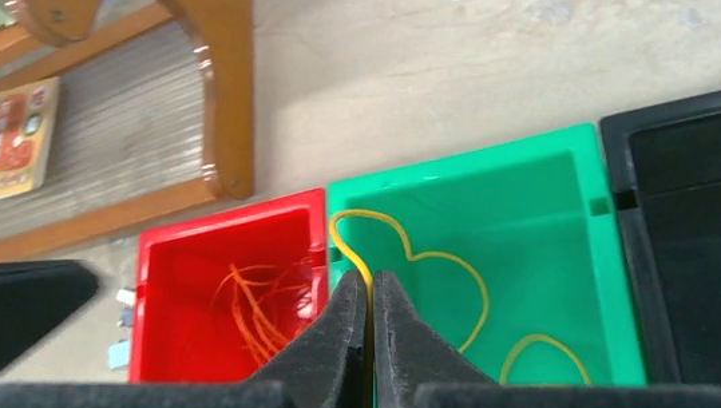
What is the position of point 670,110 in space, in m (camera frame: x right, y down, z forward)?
(0.113, -0.034, 0.209)

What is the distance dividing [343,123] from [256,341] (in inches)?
5.86

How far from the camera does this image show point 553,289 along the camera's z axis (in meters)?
0.287

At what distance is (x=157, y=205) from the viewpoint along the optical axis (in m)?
0.407

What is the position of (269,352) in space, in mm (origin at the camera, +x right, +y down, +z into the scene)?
(-50, 82, 319)

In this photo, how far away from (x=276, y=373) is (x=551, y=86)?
0.918 ft

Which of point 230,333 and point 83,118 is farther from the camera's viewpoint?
point 83,118

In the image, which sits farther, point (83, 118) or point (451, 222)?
point (83, 118)

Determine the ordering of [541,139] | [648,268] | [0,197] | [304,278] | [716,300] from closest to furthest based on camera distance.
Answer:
[648,268] < [541,139] < [716,300] < [304,278] < [0,197]

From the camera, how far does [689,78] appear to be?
287 millimetres

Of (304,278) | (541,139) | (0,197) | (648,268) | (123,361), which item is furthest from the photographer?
(0,197)

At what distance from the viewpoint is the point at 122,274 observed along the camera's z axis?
0.434 metres

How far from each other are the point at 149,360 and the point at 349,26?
0.815 ft

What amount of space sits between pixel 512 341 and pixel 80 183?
36.7 cm

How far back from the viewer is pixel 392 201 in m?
0.264

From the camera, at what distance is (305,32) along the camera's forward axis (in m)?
0.419

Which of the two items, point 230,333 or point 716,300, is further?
point 230,333

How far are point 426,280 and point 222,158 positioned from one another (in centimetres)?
15.3

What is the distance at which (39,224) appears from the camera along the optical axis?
0.488 metres

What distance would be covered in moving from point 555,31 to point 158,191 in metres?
0.279

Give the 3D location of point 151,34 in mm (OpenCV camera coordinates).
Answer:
(-175, -142, 495)

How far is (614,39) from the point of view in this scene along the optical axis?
0.311 m

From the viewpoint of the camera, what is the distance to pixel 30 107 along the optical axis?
20.10 inches
